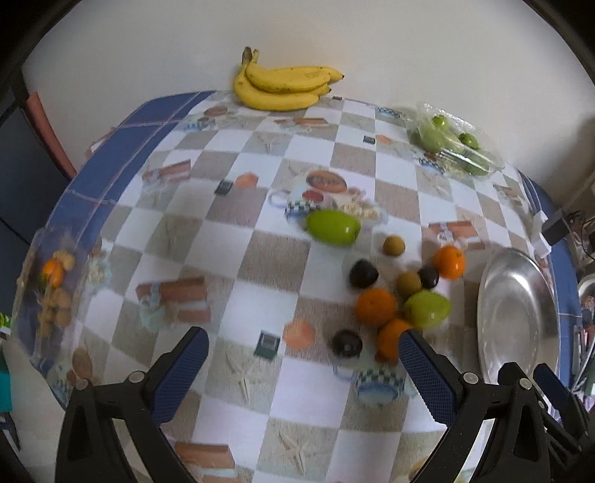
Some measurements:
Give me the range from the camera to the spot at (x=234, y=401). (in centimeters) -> Around 17.8 cm.
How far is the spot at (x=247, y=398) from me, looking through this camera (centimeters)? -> Around 18.0 cm.
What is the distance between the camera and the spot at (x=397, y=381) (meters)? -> Around 0.190 m.
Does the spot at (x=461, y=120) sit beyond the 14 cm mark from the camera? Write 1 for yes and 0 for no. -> 1
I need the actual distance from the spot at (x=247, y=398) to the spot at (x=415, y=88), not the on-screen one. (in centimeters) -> Around 59.7 cm.
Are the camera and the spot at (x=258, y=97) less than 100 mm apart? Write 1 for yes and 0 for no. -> 0
